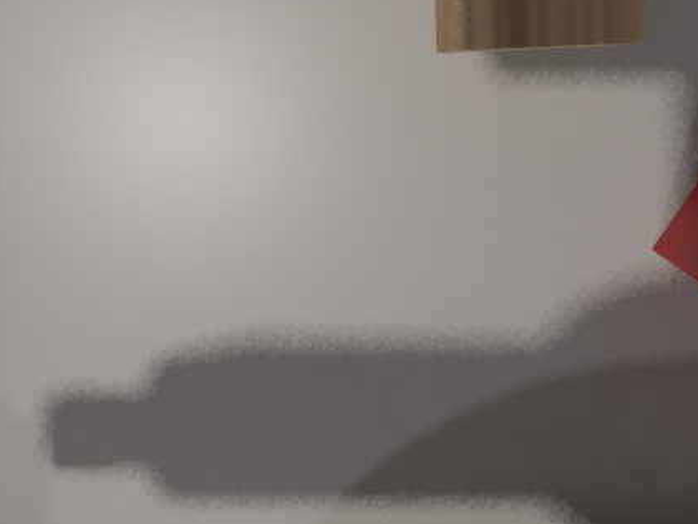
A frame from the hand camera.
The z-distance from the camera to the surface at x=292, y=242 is 6.7 inches.
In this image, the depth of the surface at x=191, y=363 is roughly 6.9 inches.
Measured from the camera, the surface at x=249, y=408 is 6.9 inches away.
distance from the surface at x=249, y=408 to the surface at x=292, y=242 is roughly 1.3 inches
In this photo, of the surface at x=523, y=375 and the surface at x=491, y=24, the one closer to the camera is the surface at x=491, y=24.
